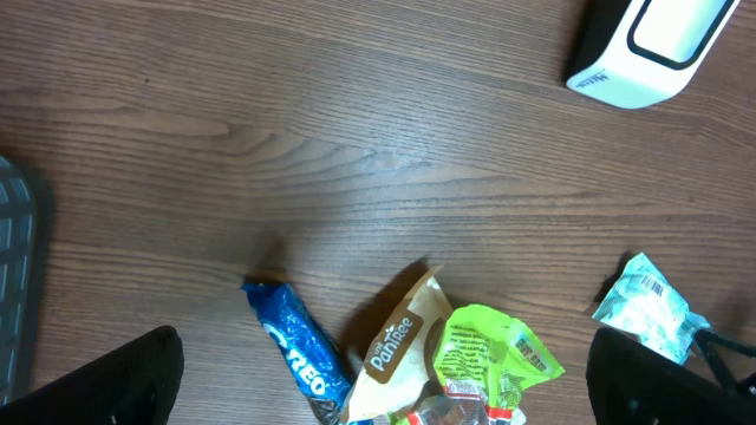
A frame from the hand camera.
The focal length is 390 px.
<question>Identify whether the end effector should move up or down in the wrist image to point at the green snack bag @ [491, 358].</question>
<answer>down</answer>
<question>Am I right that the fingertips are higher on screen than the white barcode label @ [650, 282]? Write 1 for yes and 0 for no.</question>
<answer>0</answer>
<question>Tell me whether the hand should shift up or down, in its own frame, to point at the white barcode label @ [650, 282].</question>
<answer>down</answer>
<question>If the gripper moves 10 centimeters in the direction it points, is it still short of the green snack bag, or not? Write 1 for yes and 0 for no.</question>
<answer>1</answer>
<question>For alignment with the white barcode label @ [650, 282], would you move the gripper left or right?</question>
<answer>right</answer>
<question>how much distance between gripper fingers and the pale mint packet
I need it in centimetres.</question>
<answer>around 42.3 centimeters</answer>
